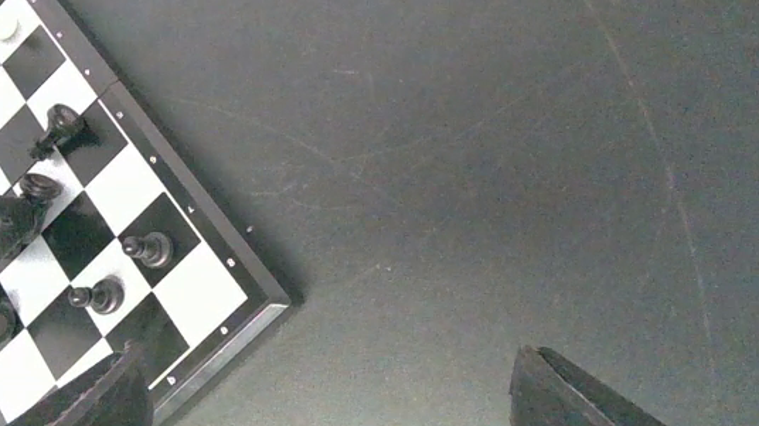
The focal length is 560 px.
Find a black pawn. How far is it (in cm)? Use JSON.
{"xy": [152, 249], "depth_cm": 23.7}
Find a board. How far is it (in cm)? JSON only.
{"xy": [196, 310], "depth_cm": 23.4}
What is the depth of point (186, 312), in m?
0.23
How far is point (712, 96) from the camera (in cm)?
20.4
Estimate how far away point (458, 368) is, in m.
0.21
